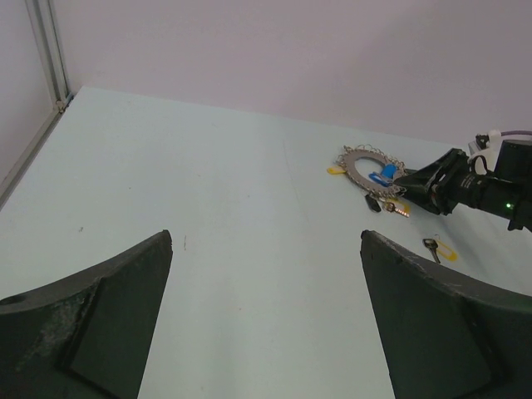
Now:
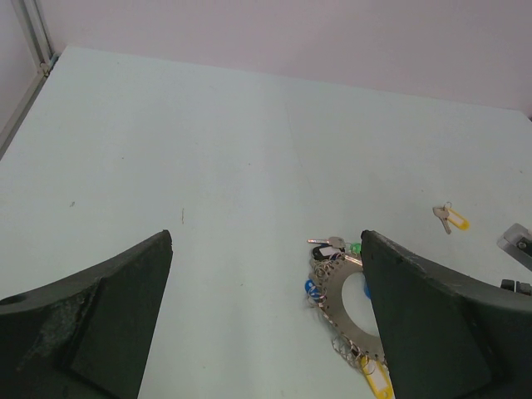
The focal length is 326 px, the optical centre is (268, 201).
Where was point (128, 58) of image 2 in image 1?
[137, 98]
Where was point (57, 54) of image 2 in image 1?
[73, 93]
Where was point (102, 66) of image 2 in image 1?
[113, 104]
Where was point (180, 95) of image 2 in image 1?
[185, 131]
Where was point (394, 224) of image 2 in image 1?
hidden
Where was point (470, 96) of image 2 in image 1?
[454, 138]
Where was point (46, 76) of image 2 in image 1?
[60, 112]
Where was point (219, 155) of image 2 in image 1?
[220, 186]
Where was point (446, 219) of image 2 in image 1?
[435, 249]
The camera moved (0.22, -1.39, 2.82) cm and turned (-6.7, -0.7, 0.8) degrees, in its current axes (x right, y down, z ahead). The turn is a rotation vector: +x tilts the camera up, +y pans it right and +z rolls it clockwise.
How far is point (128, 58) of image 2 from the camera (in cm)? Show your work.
Same point in image 1: (137, 98)
Lens distortion: small
With the camera's turn undone = (137, 98) rotated by (6.7, 0.7, -0.8) degrees = (134, 57)
Shift in x = 134 - 128 = 6 px, too small to triangulate
Estimated depth ≈ 63.0 cm
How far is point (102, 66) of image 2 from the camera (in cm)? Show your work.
Same point in image 1: (113, 104)
Lens distortion: small
With the camera's turn undone = (113, 104) rotated by (6.7, 0.7, -0.8) degrees = (110, 64)
Shift in x = 110 - 102 = 8 px, too small to triangulate
Estimated depth ≈ 59.8 cm
